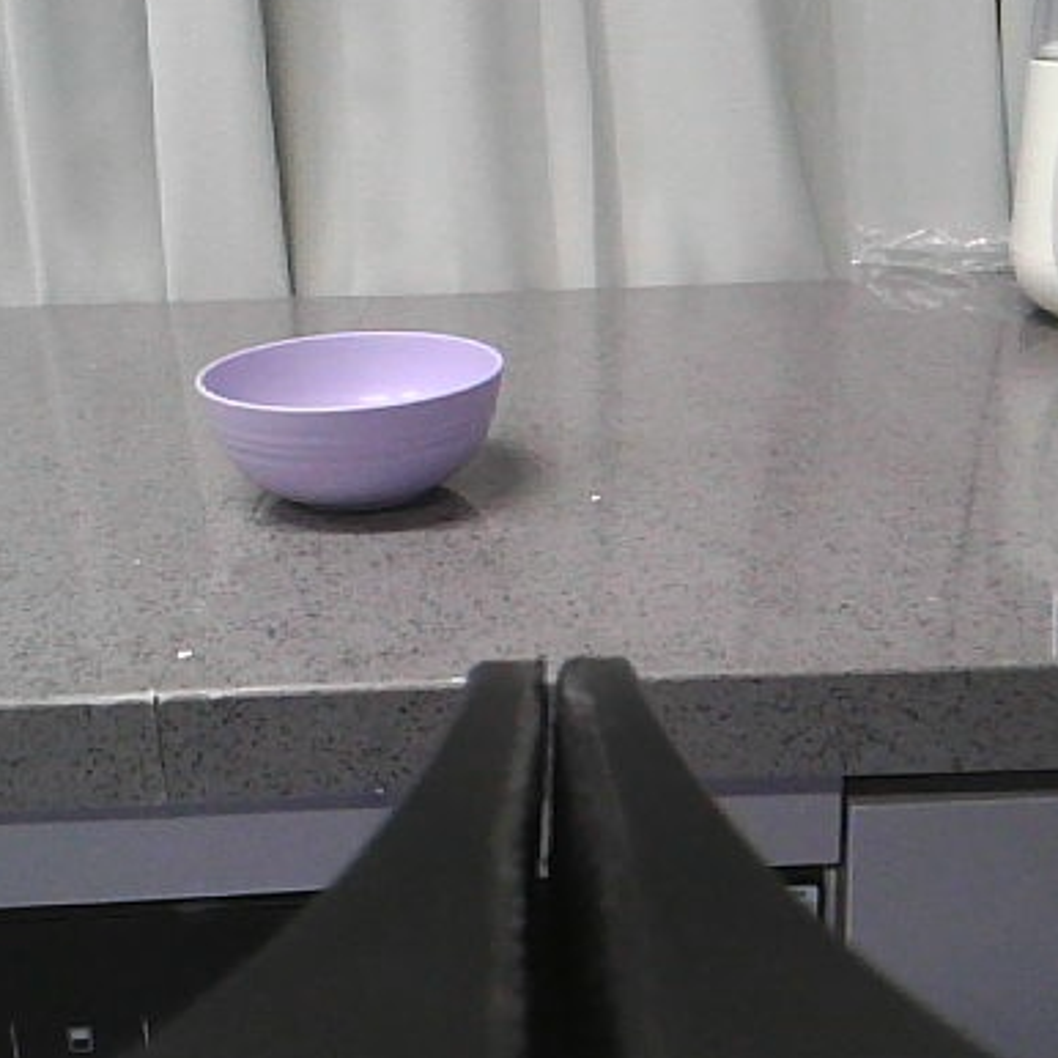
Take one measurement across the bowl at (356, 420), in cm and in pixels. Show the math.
Actual size ≈ 11.2 cm
Edge pixels: (212, 420), (489, 420)
Apparent size = 489 − 212 = 277 px
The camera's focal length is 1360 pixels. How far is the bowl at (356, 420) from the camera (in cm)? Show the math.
Depth = focal length × actual size ÷ apparent size = 1360 × 11.2 ÷ 277 = 55.0 cm
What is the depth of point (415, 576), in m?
0.51
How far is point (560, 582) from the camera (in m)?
0.50
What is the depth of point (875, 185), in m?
1.05
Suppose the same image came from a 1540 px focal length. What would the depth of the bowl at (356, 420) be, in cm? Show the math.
Depth = focal length × actual size ÷ apparent size = 1540 × 11.2 ÷ 277 = 62.3 cm
